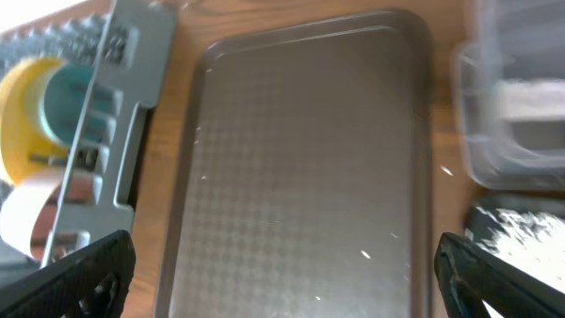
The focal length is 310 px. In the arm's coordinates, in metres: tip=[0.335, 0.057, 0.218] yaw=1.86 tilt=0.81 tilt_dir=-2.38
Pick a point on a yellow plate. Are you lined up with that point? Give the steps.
Yellow plate: pixel (14, 140)
Going straight down, the gripper lands at: (381, 242)
Gap right in the image ≈ -0.400 m
Gap up in the image ≈ 0.112 m
Image right, in the arm's axes = (cos(yaw), sin(yaw)) = (cos(1.86), sin(1.86)) = (-0.285, 0.958)
Image up, in the arm's axes = (-sin(yaw), cos(yaw)) = (-0.958, -0.285)
Move = gap right · image right + gap up · image up = -0.400 · (-0.285, 0.958) + 0.112 · (-0.958, -0.285) = (0.007, -0.415) m
Target = tip + move = (0.335, 0.057) + (0.007, -0.415) = (0.342, -0.358) m
Distance to move = √(0.007² + (-0.415)²) = 0.415 m
Lined up (within 0.02 m)? 0.415 ≥ 0.02, so no
